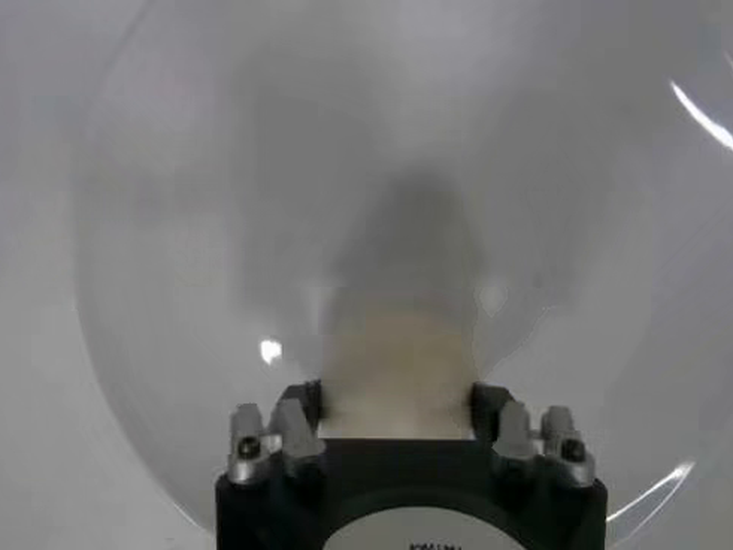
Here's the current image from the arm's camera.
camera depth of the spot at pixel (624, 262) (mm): 238
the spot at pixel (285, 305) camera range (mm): 232
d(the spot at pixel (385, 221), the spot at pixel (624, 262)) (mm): 118
